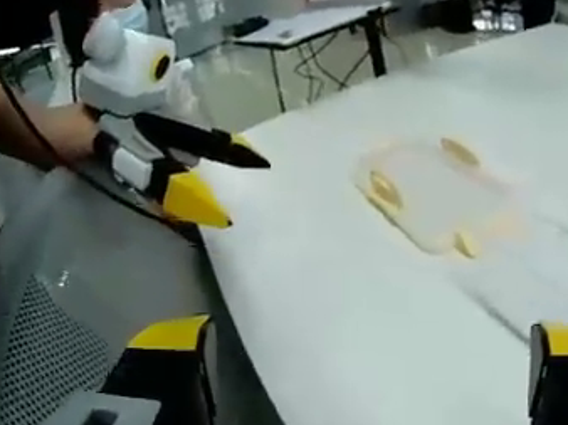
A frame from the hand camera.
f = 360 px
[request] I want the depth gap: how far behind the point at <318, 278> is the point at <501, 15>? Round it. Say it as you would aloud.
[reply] Three hundred fifteen centimetres
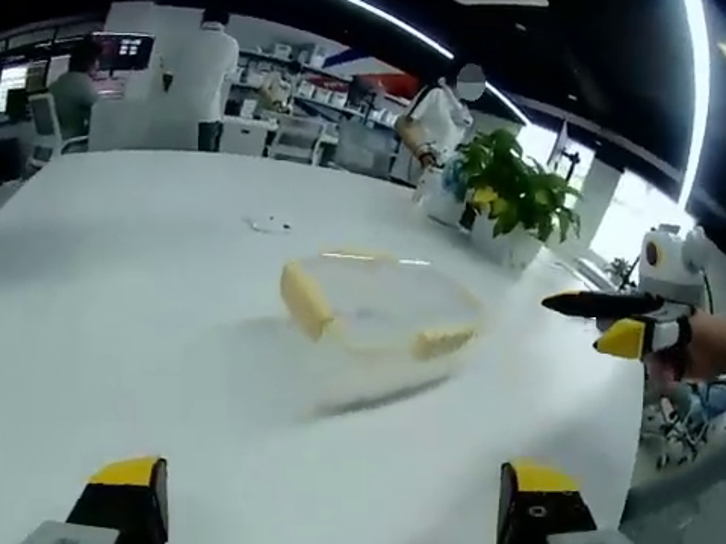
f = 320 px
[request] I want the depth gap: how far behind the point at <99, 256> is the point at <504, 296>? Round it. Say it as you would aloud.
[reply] Thirty-one centimetres
